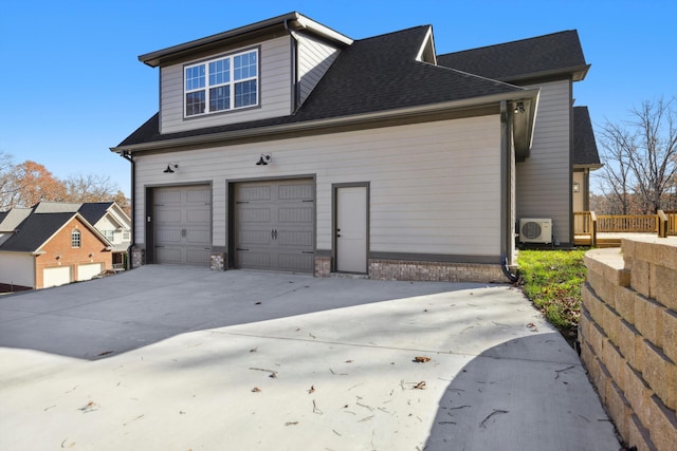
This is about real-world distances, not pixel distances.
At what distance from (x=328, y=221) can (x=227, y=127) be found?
3.94 metres

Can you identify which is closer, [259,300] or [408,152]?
[259,300]

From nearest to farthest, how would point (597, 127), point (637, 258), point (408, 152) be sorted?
point (637, 258) < point (408, 152) < point (597, 127)

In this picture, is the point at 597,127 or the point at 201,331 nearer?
the point at 201,331

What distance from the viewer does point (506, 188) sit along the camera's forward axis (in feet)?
22.8

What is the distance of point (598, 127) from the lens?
21.3 metres

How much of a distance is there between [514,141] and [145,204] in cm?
1030

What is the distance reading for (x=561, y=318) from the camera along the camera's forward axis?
4543 millimetres

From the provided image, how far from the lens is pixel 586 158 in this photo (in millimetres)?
14742

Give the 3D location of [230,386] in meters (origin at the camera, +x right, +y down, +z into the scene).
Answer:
(-0.90, 1.34, 3.17)

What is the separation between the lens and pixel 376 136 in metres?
8.06

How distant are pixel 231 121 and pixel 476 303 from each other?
303 inches

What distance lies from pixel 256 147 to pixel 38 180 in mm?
48728

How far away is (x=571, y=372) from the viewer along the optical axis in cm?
317

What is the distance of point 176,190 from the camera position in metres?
10.9

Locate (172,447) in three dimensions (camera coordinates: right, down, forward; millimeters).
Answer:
(-1012, 1358, 2320)

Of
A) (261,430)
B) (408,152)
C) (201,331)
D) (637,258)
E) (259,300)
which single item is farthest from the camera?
(408,152)

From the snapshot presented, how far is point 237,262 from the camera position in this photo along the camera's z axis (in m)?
10.0

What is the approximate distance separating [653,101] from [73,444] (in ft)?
86.9

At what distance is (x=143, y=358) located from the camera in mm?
3898

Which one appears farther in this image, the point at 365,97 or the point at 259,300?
the point at 365,97

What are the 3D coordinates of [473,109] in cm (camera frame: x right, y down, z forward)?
(256, -221, 720)

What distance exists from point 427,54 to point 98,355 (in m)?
10.9
